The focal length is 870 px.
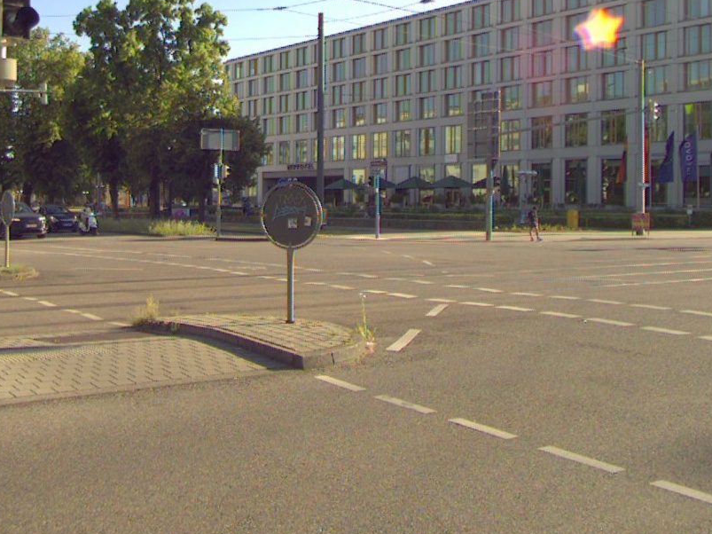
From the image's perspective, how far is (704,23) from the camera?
261 feet

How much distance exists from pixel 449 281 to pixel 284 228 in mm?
6481

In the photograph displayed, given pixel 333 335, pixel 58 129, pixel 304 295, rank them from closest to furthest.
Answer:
1. pixel 333 335
2. pixel 304 295
3. pixel 58 129

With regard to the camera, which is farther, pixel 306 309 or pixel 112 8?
pixel 112 8

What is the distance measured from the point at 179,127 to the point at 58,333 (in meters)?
47.5

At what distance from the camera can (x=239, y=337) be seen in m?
7.96

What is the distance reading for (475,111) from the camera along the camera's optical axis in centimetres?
4686

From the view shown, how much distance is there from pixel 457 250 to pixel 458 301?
37.6ft

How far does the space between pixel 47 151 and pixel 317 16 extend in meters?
35.0

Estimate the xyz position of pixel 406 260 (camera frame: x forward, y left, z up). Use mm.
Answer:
(19877, -1009, 161)

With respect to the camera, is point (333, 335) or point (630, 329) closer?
point (333, 335)

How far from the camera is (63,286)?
42.2 feet

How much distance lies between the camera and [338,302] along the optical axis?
11.7 meters

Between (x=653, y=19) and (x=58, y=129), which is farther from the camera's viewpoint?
(x=653, y=19)

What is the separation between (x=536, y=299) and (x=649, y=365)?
14.3 feet

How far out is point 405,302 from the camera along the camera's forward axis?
11659 mm

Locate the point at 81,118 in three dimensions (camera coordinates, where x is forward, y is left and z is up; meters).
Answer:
(62.86, 20.64, 10.66)

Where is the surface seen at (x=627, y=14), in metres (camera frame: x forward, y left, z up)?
(83.90, -23.92, 22.10)

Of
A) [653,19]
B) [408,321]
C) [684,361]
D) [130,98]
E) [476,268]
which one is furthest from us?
[653,19]

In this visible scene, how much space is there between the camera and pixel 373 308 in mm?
10954

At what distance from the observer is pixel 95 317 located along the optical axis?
31.4 feet

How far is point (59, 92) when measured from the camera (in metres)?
60.4

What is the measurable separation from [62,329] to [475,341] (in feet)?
13.2
